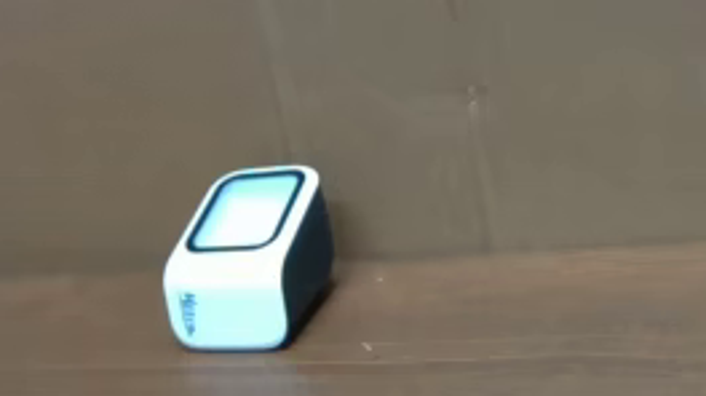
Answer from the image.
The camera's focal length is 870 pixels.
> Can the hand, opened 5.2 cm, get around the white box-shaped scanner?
No.
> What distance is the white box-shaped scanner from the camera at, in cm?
56.6
